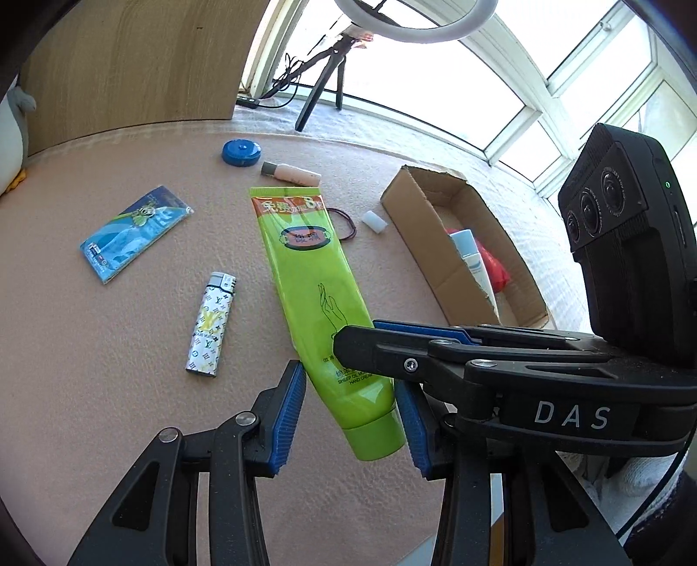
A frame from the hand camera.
the surface at (350,500) depth from viewpoint (cm): 16
Euclidean the surface at (194,330)–the surface at (506,457) (cm): 20
the surface at (259,298) or the surface at (270,169) in front: surface at (259,298)
the surface at (194,330) vs the surface at (506,457) nearer: surface at (506,457)
the surface at (174,377) depth estimate (cm): 16
